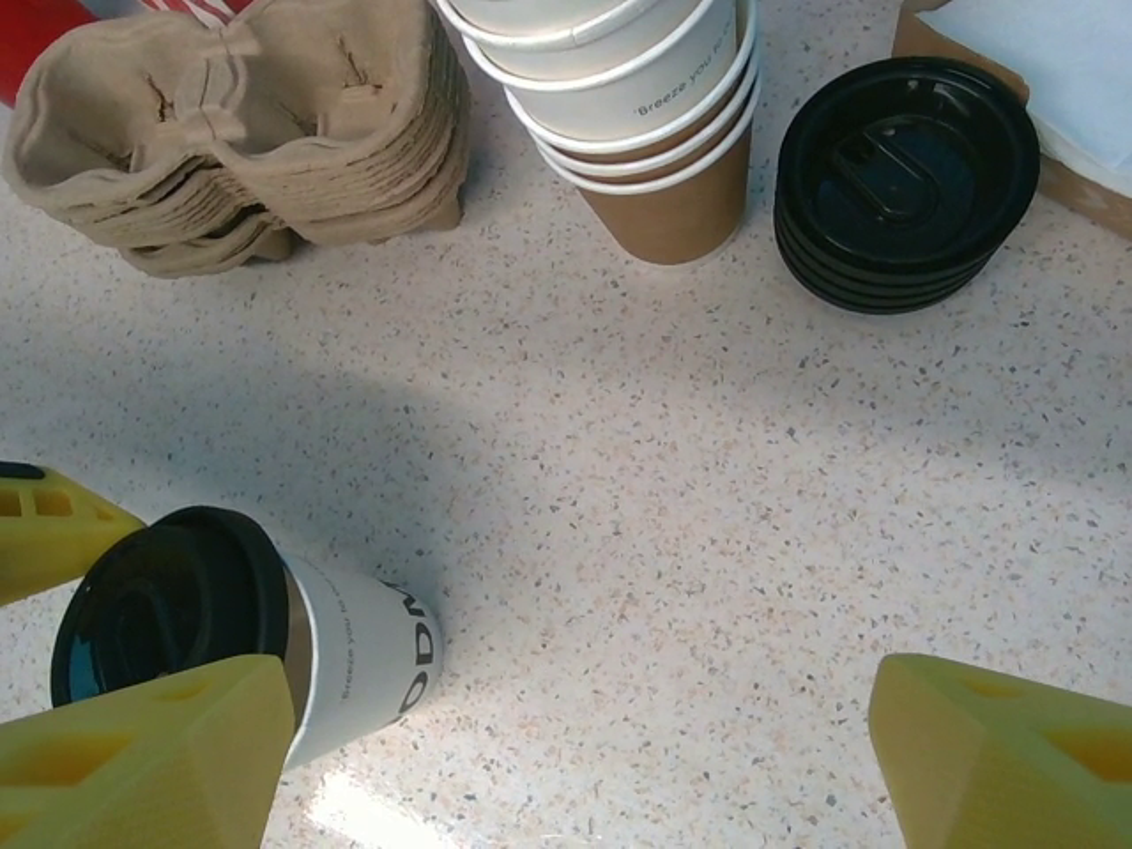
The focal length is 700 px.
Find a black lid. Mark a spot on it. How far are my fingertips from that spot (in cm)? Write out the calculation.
Where the fingertips would meet: at (578, 688), depth ≈ 9.3 cm
Black lid: at (186, 593), depth ≈ 20.8 cm
Ahead = object depth - fingertip depth = 20.8 - 9.3 = 11.5 cm
Right of the fingertips ≈ -11.7 cm
Down from the fingertips ≈ 1.4 cm
Total distance = √(ahead² + right² + down²) = √(11.5² + (-11.7)² + 1.4²) = 16.5 cm
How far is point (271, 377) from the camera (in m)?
0.391
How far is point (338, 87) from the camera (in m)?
0.347
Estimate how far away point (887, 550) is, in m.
0.275
